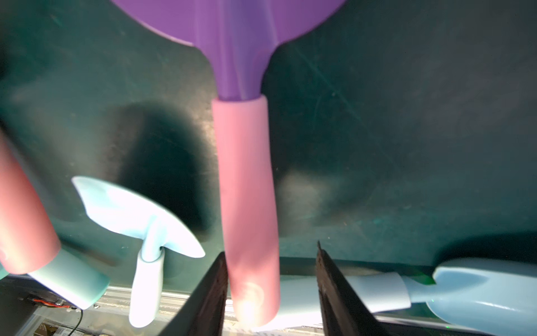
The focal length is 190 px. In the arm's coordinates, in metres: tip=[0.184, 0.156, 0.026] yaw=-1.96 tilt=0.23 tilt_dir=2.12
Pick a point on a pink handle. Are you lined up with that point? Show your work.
Pink handle: pixel (263, 260)
Going straight down, the gripper lands at: (269, 267)
Error right in the picture ≈ -0.002 m
Error up in the picture ≈ 0.020 m
Picture right, in the arm's axes = (cos(yaw), sin(yaw)) = (cos(-1.96), sin(-1.96)) = (-0.379, -0.925)
Picture up, in the arm's axes = (-sin(yaw), cos(yaw)) = (0.925, -0.379)
Move = error right × picture right + error up × picture up = -0.002 × (-0.379, -0.925) + 0.020 × (0.925, -0.379) = (0.019, -0.006) m
Target = tip + move = (0.184, 0.156) + (0.019, -0.006) = (0.203, 0.150) m
Distance to move = √(0.019² + (-0.006)²) = 0.01992 m
Lined up (within 0.02 m)? 0.01992 < 0.02, so yes
